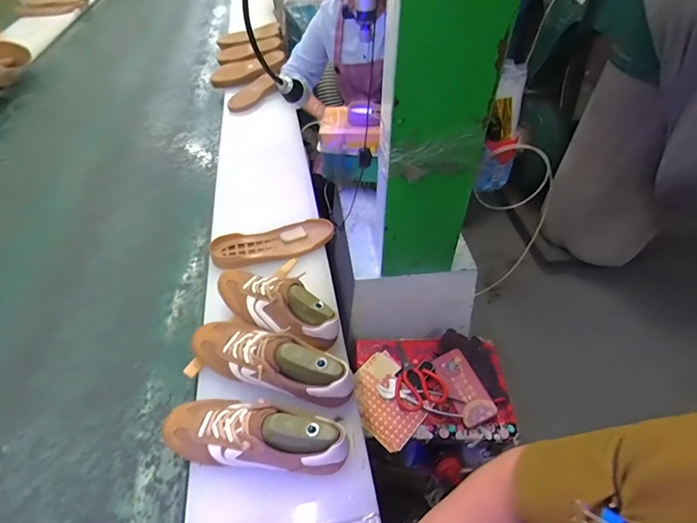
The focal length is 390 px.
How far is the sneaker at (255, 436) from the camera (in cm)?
52.7
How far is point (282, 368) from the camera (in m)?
0.566
